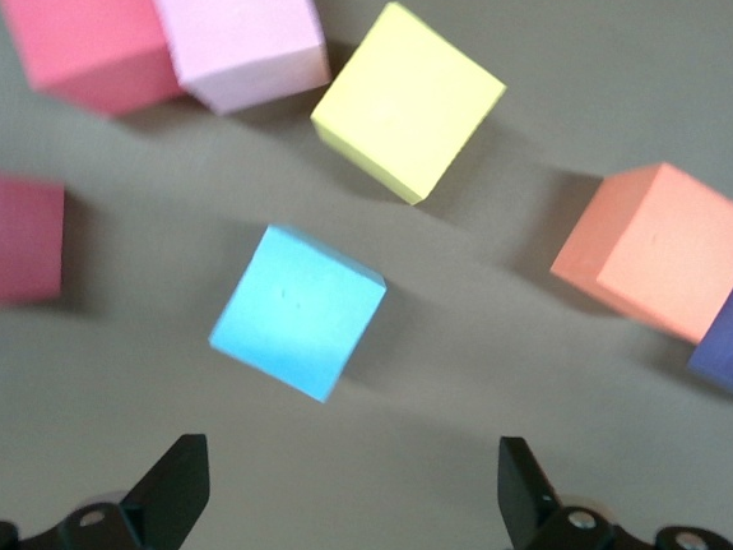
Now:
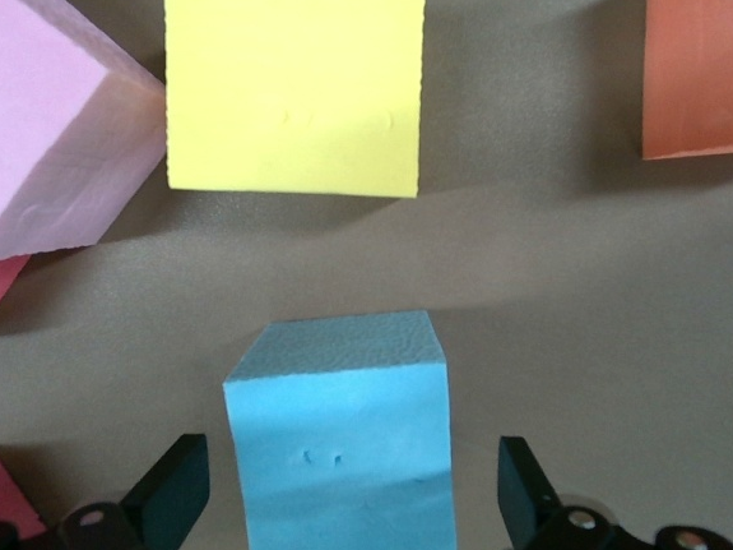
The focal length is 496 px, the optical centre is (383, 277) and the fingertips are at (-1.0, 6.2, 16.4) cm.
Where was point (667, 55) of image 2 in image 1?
[588, 220]
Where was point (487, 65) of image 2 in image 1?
[499, 166]
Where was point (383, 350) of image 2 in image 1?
[356, 266]
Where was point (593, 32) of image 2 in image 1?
[562, 187]
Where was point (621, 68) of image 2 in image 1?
[566, 214]
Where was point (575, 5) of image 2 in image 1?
[562, 167]
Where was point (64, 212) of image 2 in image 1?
[235, 87]
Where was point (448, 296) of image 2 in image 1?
[398, 276]
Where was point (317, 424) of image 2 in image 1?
[300, 280]
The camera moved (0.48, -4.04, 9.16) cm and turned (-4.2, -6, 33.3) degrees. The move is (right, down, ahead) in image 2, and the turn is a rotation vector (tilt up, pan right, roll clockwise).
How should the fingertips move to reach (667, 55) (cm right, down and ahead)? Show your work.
Same point in image 1: (588, 220)
Lens distortion: small
With the camera's turn undone = (588, 220) rotated by (4.2, 6, -33.3) degrees = (572, 55)
Shift in x = 572 - 667 = -95 px
Pixels from centre = 572 - 383 = 189 px
Depth = (focal length * move right - pixels from centre * move ahead) / shift = (496 * 0.48 - 189 * 9.16) / (-95) = (238.08 - 1731.24) / (-95) = -1493.16 / (-95) = 15.7 cm
Right of the camera = (x - centre x) * depth / focal length = (667 - 383) * 15.7 / 496 = 9.0 cm
Down from the camera = (y - centre y) * depth / focal length = (55 - 277) * 15.7 / 496 = -7.0 cm
Offset = (right, down, depth) - fingertips = (9.0, -7.0, 15.7) - (-1.0, 6.2, 16.4) = (10.0, -13.2, -0.7) cm
Between the fingers? no
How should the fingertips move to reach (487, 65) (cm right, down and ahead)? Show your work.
Same point in image 1: (499, 166)
Lens distortion: small
With the camera's turn undone = (499, 166) rotated by (4.2, 6, -33.3) degrees = (460, 63)
Shift in x = 460 - 487 = -27 px
Pixels from centre = 460 - 383 = 77 px
Depth = (focal length * move right - pixels from centre * move ahead) / shift = (496 * 0.48 - 77 * 9.16) / (-27) = (238.08 - 705.32) / (-27) = -467.24 / (-27) = 17.3 cm
Right of the camera = (x - centre x) * depth / focal length = (487 - 383) * 17.3 / 496 = 3.6 cm
Down from the camera = (y - centre y) * depth / focal length = (65 - 277) * 17.3 / 496 = -7.4 cm
Offset = (right, down, depth) - fingertips = (3.6, -7.4, 17.3) - (-1.0, 6.2, 16.4) = (4.6, -13.6, 0.9) cm
Between the fingers? no
